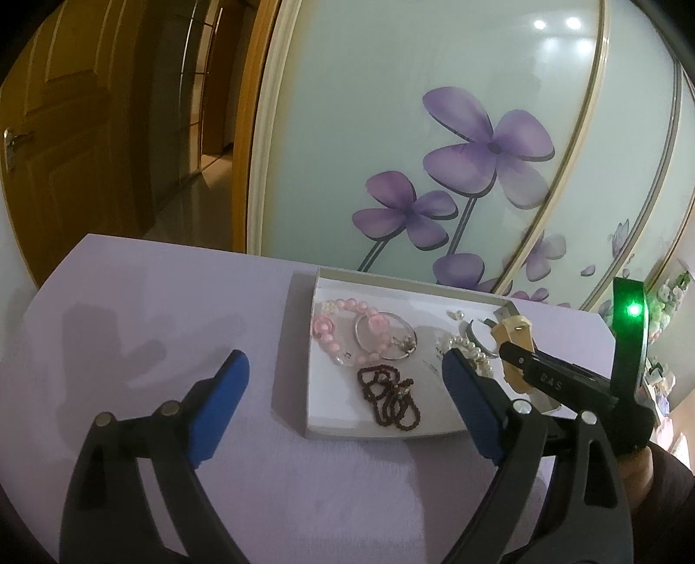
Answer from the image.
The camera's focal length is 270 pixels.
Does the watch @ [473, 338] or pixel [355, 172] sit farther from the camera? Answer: pixel [355, 172]
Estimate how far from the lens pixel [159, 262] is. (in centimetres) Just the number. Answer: 29
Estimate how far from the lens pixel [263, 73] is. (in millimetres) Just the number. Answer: 409
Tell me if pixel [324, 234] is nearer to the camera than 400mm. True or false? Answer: False.
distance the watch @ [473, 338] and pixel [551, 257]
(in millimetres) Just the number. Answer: 842
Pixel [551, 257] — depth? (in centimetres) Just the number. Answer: 82
